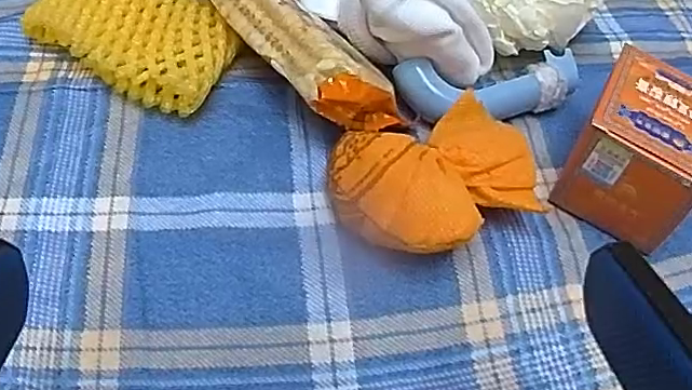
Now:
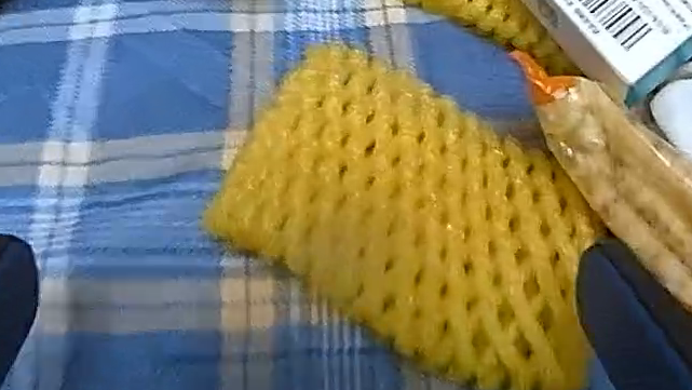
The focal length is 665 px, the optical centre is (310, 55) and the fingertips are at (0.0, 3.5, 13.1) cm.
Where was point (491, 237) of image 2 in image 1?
[163, 32]
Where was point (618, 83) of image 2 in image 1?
out of view
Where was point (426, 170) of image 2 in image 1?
[135, 1]
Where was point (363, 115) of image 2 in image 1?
out of view
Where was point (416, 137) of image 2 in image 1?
out of view
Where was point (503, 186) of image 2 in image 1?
[180, 13]
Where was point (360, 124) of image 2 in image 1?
out of view
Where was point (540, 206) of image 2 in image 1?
[198, 22]
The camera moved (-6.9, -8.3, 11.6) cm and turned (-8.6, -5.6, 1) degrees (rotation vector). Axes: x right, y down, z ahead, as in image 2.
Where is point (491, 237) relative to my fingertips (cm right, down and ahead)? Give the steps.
Match in image 1: (163, 32)
Lens distortion: small
Without the rotation = (163, 32) rotated by (8.6, 5.6, -1) degrees = (227, -66)
Shift in y = -66 - 237 = -303 px
Pixels from centre = -66 - 55 = -121 px
Depth = (focal length * move down - pixels from centre * move ahead) / shift = (665 * (-8.3) - (-121) * 11.6) / (-303) = (-5519.5 - (-1403.6)) / (-303) = -4115.9 / (-303) = 13.6 cm
Right of the camera: about 3.9 cm
Down from the camera: about 3.9 cm
Offset = (right, down, depth) - fingertips = (3.9, 3.9, 13.6) - (0.0, 3.5, 13.1) = (3.9, 0.4, 0.5) cm
Between the fingers? maybe
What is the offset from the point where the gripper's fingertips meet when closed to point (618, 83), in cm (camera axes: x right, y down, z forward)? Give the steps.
Match in image 1: out of view, so can't triangulate
Depth by eye: about 14.1 cm
Right of the camera: about 7.1 cm
Down from the camera: about 0.7 cm
Offset = (right, down, depth) - fingertips = (7.1, 0.7, 14.1) - (0.0, 3.5, 13.1) = (7.1, -2.8, 1.0) cm
Between the fingers? no
